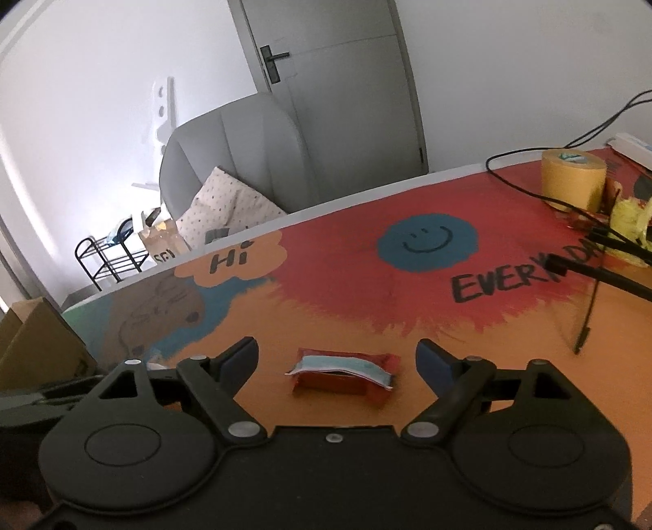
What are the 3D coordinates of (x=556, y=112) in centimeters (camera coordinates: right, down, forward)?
(60.6, -42.8, 58.2)

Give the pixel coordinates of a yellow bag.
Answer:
[630, 228]

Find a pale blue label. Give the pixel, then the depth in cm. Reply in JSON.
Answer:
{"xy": [341, 364], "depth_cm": 17.0}

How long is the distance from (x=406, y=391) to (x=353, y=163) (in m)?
1.763

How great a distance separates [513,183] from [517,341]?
9.12 inches

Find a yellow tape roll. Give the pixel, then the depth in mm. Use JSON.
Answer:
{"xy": [573, 179], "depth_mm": 221}

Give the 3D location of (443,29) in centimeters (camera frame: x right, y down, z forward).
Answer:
(45.9, -100.5, 92.1)

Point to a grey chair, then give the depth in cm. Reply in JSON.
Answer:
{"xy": [228, 163], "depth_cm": 86.8}

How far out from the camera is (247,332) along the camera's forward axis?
0.787 feet

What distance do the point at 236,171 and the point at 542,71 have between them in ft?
3.160

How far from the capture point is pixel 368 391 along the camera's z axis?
169mm

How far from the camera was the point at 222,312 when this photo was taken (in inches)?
10.55

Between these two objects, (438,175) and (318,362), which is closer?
(318,362)

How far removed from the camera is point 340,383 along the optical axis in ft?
0.562

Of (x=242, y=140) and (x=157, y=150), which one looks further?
(x=157, y=150)

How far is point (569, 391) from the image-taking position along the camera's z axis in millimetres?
61

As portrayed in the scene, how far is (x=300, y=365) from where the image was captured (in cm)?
18.1

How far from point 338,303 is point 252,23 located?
5.593 feet

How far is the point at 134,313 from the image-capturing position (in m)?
0.311

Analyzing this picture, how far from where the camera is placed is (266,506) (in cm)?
3.6

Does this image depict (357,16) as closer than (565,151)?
No
